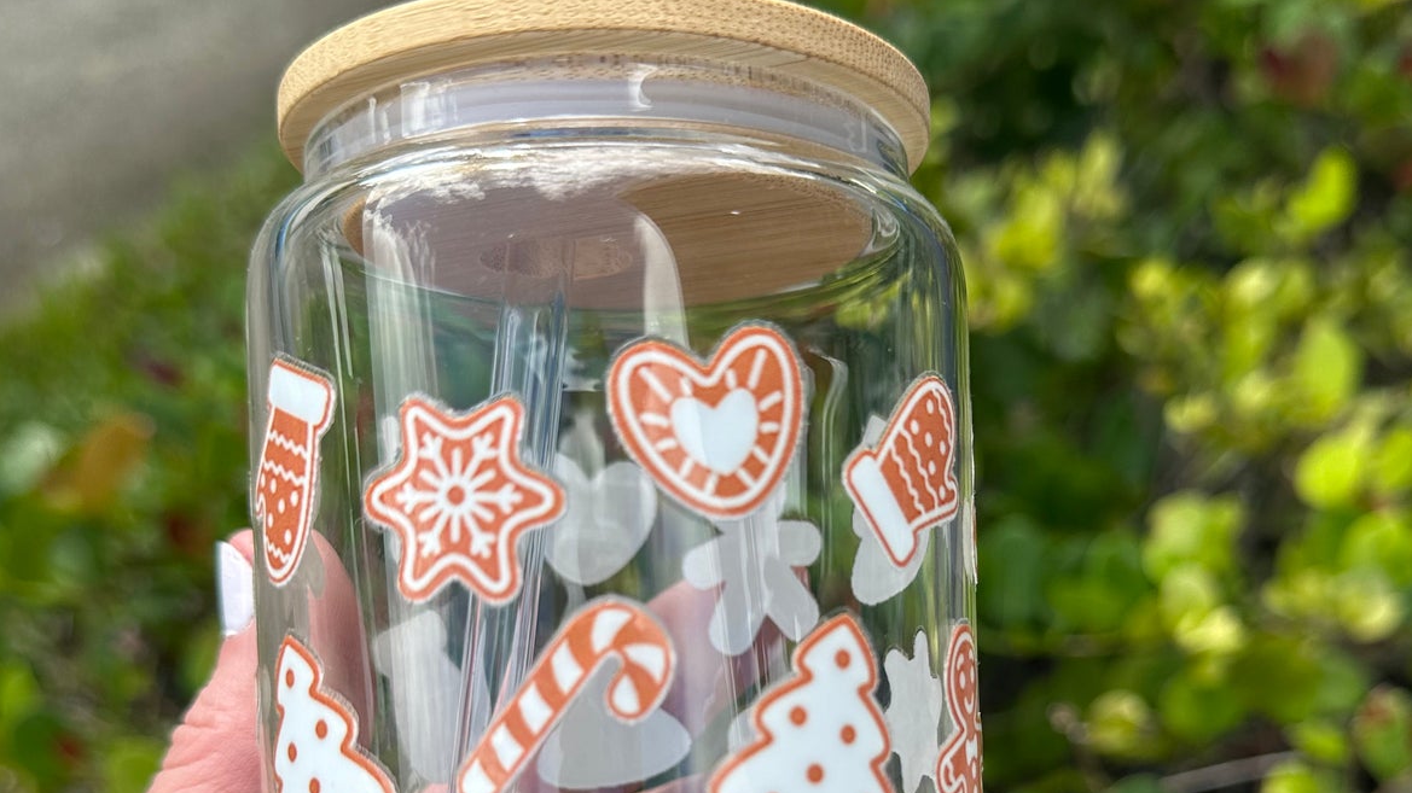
| the glass straw at pixel [536, 396] depth | 10 in |
| camera-to-spot at pixel [748, 614] distance | 10 in |
| sensor-to-glass cup distance | 9 in |
| the wooden lid at pixel [602, 33] z distance from camera | 9 in |
| distance camera to the spot at pixel [678, 16] | 9 in |
